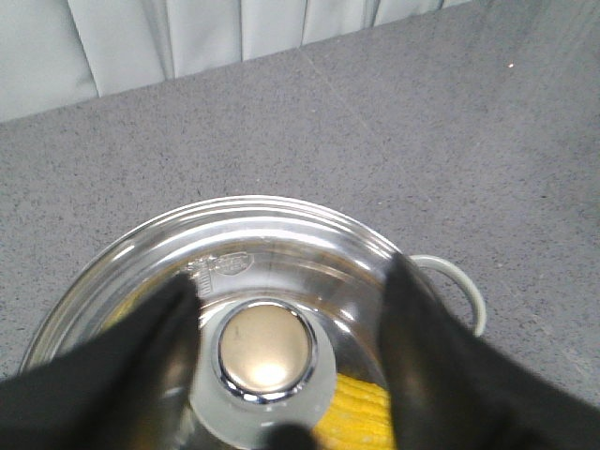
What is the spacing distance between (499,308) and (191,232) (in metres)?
0.302

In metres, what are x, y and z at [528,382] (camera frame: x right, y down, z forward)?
(0.036, 0.028, 0.073)

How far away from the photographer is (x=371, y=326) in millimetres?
315

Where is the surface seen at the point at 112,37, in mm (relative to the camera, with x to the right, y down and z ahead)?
(-212, -187, 521)

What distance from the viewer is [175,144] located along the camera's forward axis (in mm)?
535

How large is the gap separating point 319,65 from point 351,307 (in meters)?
0.425

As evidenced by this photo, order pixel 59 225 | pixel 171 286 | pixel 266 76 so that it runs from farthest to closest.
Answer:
pixel 266 76
pixel 59 225
pixel 171 286

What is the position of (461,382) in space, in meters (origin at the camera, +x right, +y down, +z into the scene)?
(0.026, 0.029, 0.076)

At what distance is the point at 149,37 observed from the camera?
0.544m

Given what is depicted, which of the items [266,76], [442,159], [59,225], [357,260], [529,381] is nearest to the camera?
[529,381]

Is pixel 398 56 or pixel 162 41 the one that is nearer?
pixel 162 41

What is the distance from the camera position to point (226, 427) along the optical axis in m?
0.200

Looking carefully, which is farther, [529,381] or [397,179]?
[397,179]

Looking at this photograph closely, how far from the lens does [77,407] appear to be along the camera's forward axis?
0.062m

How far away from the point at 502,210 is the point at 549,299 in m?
0.108

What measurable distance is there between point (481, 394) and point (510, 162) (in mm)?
544

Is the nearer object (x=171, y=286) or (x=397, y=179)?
(x=171, y=286)

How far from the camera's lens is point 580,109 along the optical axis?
0.635 m

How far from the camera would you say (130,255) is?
0.284 meters

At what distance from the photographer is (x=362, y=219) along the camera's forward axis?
0.489m

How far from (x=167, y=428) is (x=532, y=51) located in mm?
783

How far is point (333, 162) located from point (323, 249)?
0.240m

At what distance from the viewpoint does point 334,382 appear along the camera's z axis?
0.218m
